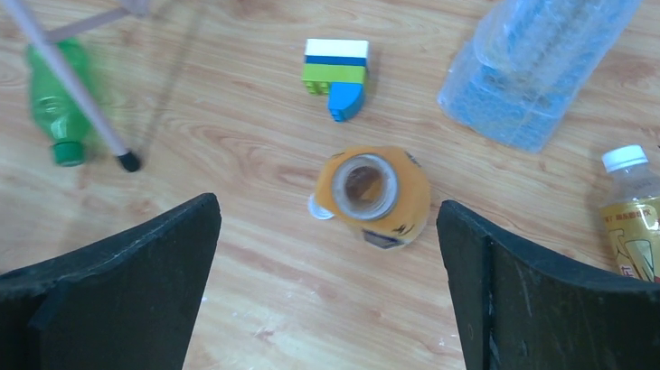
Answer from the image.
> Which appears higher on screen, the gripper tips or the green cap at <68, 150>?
The green cap at <68, 150>
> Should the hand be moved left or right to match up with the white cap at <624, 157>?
Right
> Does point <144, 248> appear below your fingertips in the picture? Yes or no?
Yes
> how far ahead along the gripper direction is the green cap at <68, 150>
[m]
~0.190 metres
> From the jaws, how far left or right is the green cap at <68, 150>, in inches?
11.5 inches to the left
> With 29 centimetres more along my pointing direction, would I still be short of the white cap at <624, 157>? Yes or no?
No
